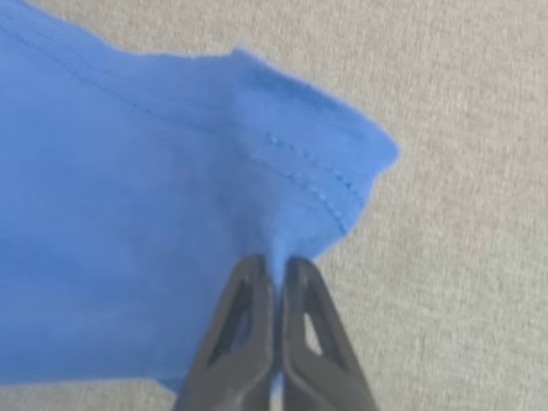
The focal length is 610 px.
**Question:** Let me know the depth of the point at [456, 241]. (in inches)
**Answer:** The depth is 9.0 in.

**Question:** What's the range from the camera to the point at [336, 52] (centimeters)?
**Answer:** Roughly 23.6 cm.

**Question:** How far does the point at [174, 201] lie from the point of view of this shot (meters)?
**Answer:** I'd estimate 0.189 m.

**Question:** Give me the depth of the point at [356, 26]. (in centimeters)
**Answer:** I'd say 24.2 cm.

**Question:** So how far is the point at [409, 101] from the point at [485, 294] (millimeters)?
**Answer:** They're about 78 mm apart.

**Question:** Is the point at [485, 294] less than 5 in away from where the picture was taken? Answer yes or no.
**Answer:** no

